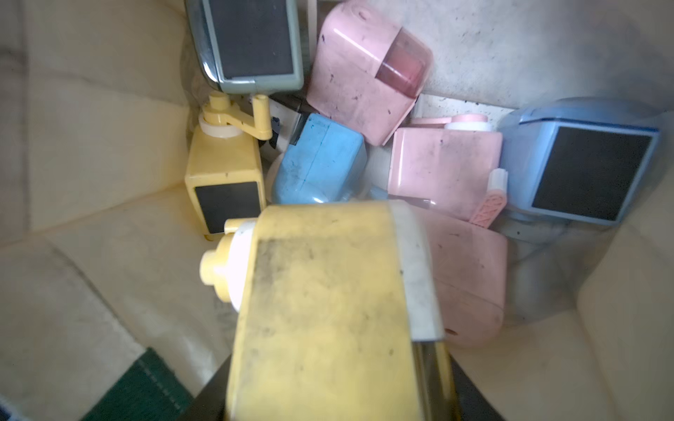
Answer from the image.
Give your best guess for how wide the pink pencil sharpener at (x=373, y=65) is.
7.4 centimetres
